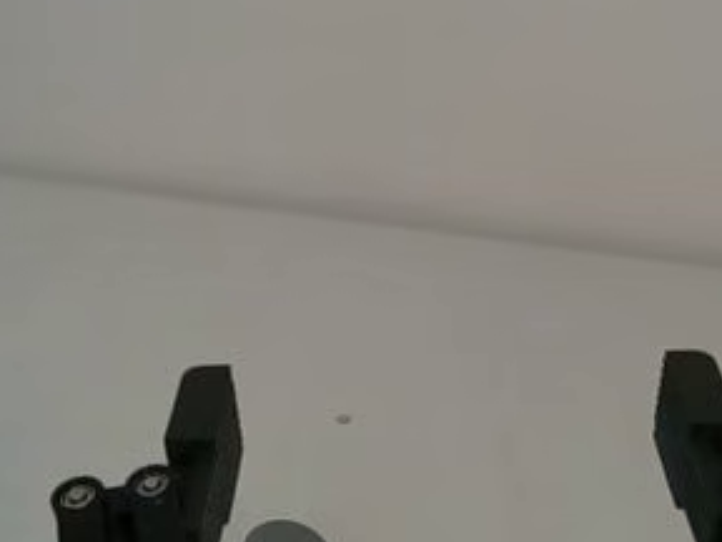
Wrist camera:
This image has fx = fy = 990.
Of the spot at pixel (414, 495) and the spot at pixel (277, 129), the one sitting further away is the spot at pixel (277, 129).
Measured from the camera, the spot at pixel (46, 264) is 19 in away.
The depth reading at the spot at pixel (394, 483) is 15 in.
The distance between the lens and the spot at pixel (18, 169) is 22 in.
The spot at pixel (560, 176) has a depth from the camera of 19 in.
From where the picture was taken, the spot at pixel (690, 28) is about 17 in away.
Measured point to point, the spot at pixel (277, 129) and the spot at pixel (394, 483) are 8 in apart.
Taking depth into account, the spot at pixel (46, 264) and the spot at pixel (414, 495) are 9 in apart.
